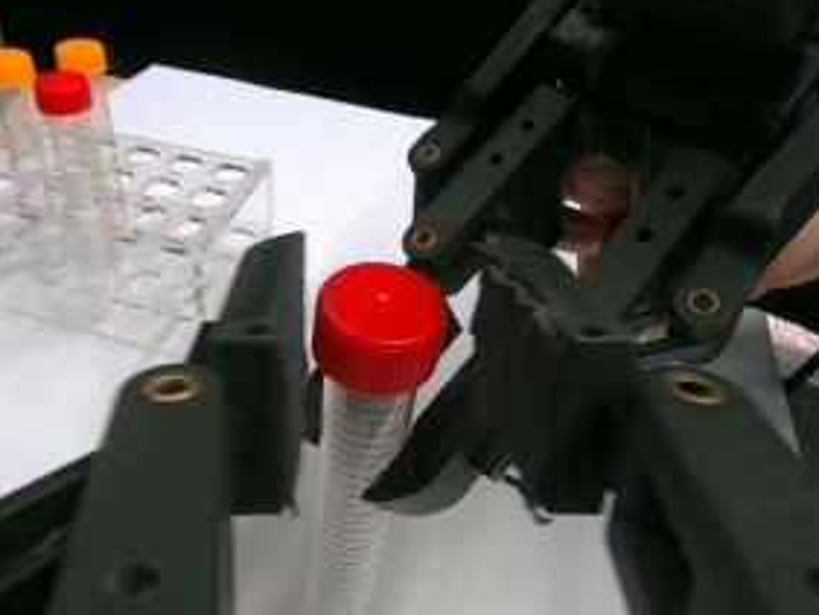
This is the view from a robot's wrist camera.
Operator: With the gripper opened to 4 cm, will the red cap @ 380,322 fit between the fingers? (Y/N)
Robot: Y
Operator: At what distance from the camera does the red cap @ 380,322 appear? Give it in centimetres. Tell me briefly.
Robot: The red cap @ 380,322 is at a depth of 9.7 cm.
